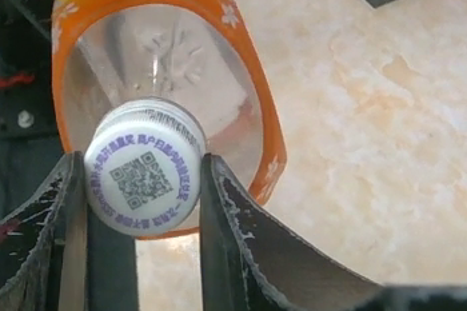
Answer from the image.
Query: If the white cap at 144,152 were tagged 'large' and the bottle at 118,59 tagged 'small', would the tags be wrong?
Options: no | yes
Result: yes
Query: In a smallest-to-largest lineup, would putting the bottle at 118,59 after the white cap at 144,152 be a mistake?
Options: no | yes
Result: no
